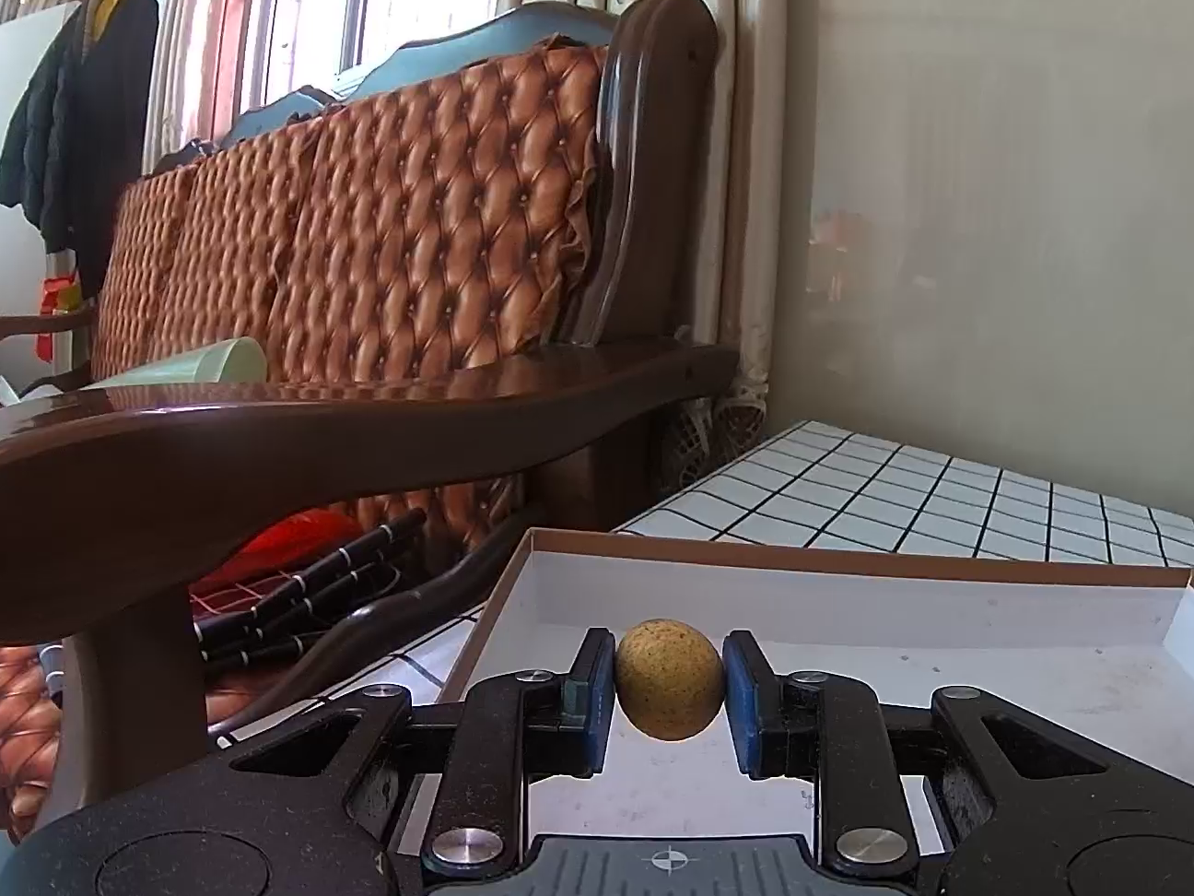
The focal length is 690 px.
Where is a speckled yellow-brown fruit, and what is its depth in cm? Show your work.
Pixel: (668, 666)
Opposite edges: (669, 619), (669, 740)
Apparent size = 740 - 619 = 121 px
Actual size: about 2.4 cm
Depth = focal length * actual size / apparent size = 690 * 2.4 / 121 = 13.7 cm
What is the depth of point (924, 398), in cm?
62.0
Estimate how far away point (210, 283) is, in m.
0.871
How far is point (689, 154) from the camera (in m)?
0.587
